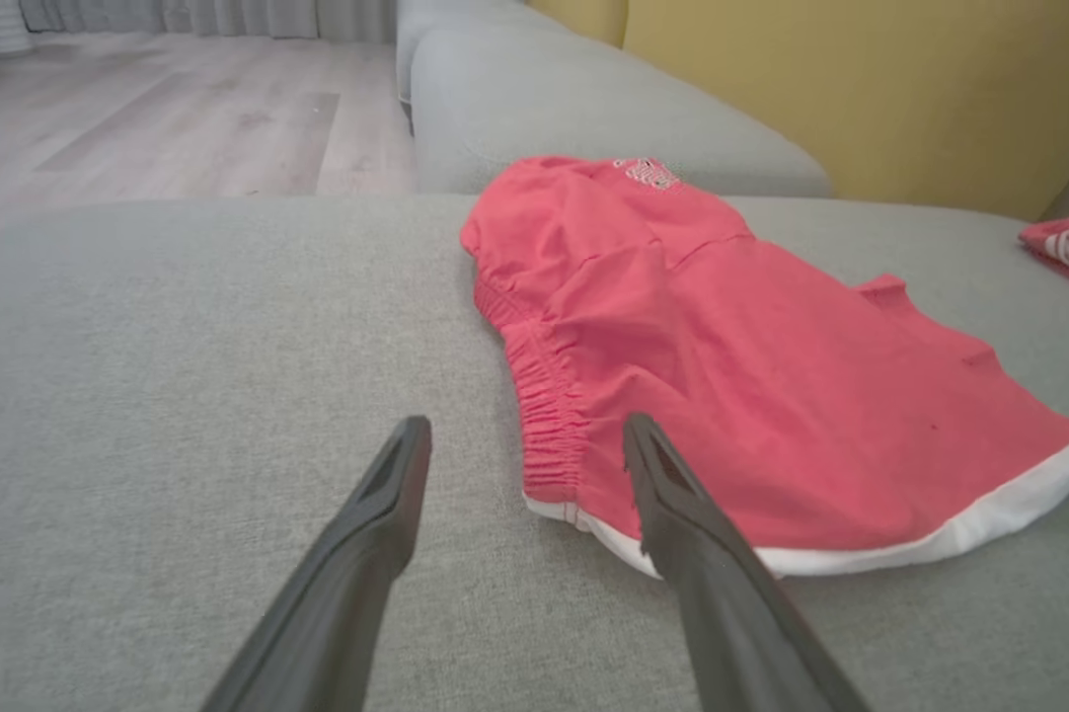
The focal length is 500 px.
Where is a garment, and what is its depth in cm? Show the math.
Pixel: (747, 374)
Edges: (475, 281), (998, 536)
Size in the image = √((998 - 475)² + (536 - 281)²) = 582 px
Actual size ≈ 24.0 cm
Distance = focal length × actual size / size in the image = 500 × 24.0 / 582 = 20.6 cm
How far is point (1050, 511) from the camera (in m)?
0.20
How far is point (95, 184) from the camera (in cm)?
119.7
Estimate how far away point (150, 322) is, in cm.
23.4
